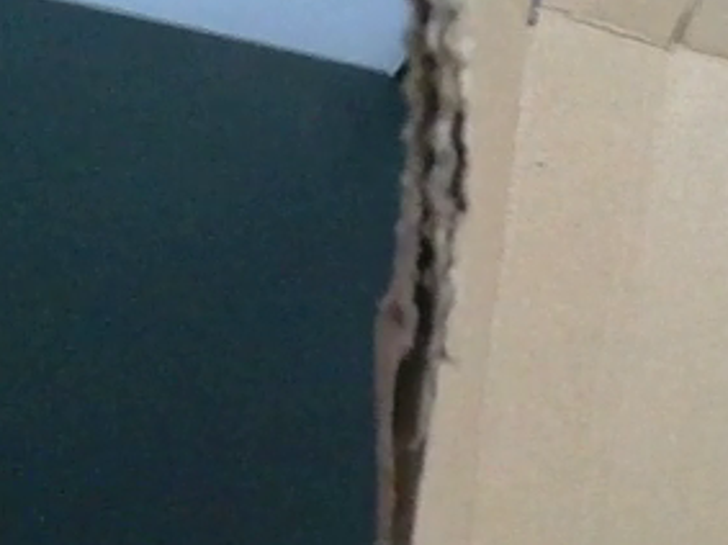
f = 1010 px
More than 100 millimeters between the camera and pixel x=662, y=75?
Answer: Yes.
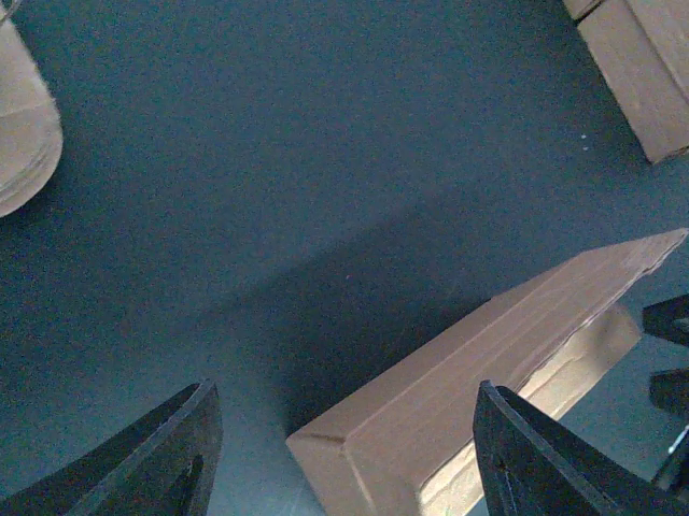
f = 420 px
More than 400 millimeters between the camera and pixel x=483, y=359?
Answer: No.
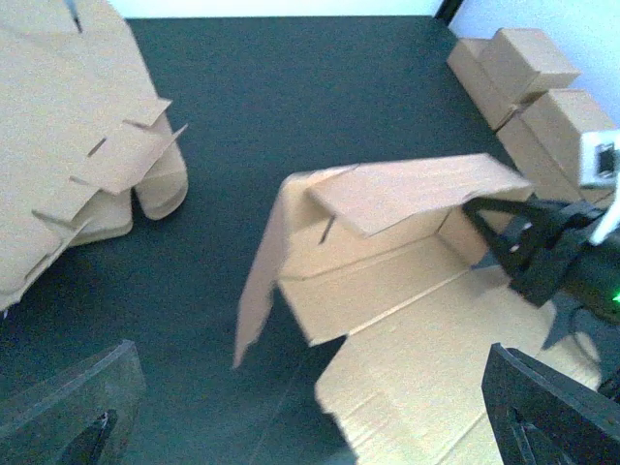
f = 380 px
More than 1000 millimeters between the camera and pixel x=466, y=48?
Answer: No.
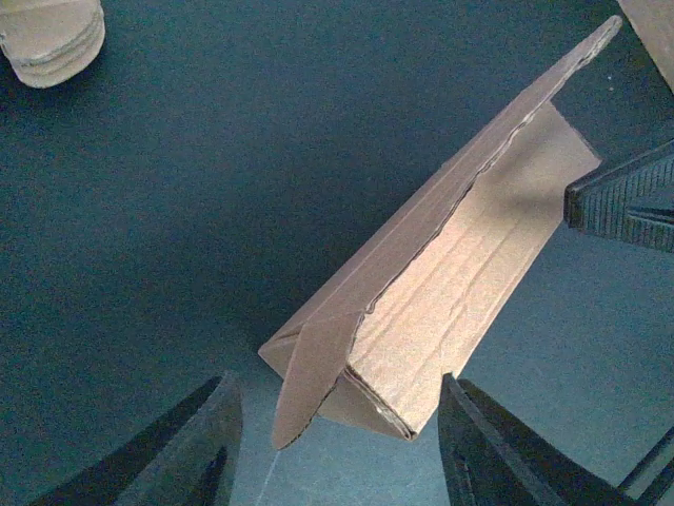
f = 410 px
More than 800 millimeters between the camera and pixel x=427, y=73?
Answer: No.
